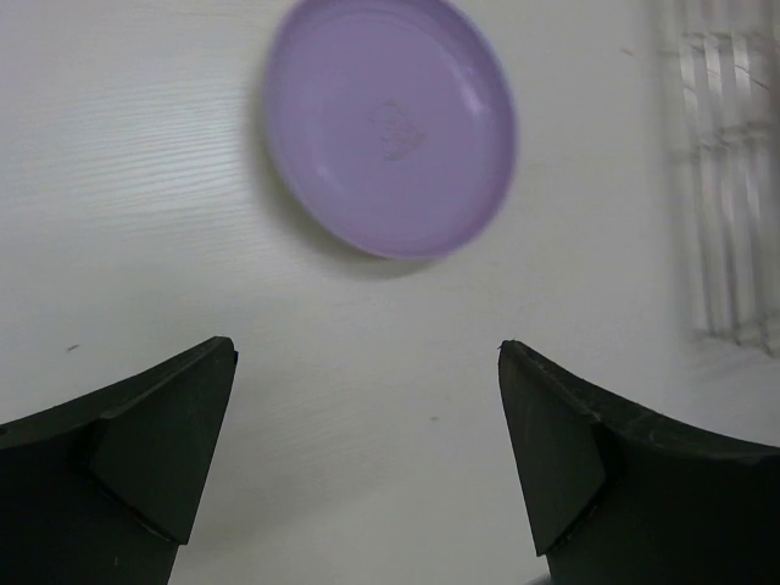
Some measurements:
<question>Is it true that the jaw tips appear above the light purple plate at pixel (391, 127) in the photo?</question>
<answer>no</answer>
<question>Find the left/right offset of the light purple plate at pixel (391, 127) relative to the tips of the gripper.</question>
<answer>1.2 cm right</answer>
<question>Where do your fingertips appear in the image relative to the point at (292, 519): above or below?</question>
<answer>above</answer>
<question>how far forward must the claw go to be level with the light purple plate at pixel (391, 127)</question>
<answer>approx. 24.1 cm</answer>
